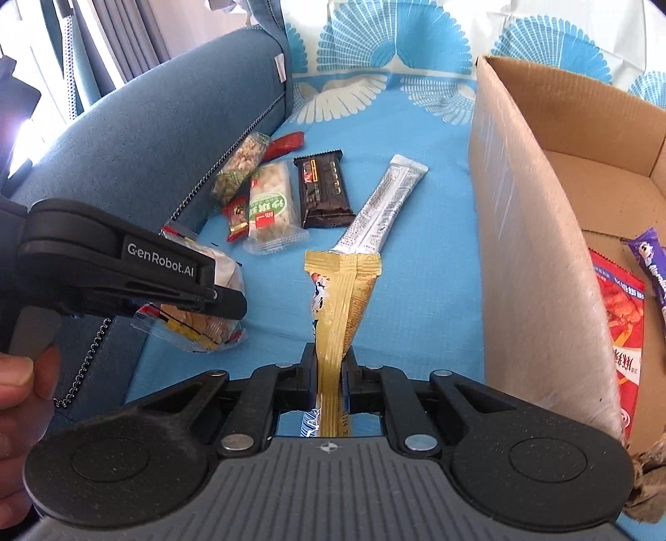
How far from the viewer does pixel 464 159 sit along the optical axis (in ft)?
1.039

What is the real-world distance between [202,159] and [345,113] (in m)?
0.236

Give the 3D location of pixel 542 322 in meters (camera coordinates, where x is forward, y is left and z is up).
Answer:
(0.098, -0.082, -0.017)

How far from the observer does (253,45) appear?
0.385 meters

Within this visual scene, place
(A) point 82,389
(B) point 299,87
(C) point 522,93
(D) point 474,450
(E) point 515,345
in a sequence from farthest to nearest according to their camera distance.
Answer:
(B) point 299,87, (C) point 522,93, (A) point 82,389, (E) point 515,345, (D) point 474,450

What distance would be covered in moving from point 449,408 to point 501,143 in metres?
0.175

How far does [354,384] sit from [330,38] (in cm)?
54.3

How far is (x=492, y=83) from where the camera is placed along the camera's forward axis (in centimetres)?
17.1

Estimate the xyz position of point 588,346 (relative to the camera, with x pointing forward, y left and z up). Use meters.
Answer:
(0.063, -0.072, -0.019)

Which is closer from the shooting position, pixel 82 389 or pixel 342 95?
pixel 82 389

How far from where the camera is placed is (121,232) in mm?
83

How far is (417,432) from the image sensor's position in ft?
0.194

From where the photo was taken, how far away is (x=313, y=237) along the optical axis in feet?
0.906

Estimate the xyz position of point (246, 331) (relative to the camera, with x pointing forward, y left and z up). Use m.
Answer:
(0.229, 0.063, -0.040)

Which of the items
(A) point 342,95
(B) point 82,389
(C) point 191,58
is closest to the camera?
(B) point 82,389

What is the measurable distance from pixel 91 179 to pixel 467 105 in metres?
0.503

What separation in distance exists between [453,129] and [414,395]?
15.40 inches

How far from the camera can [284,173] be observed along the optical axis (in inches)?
12.11

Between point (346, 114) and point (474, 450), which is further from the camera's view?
point (346, 114)

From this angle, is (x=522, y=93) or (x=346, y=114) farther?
(x=346, y=114)

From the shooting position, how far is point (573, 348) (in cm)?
7.1

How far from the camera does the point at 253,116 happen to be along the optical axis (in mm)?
395

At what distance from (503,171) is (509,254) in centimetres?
5.8
